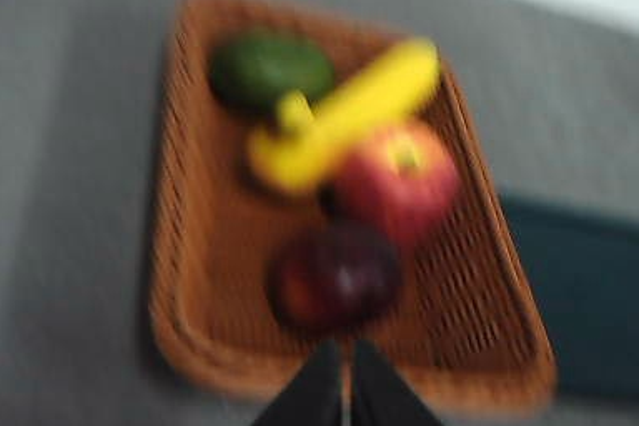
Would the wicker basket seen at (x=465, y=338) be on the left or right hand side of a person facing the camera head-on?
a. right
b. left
b
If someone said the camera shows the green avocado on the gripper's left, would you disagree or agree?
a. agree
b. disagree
a
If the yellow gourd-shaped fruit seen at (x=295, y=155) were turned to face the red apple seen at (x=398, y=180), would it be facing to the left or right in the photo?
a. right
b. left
a
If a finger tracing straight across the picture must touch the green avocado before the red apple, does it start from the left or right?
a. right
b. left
b
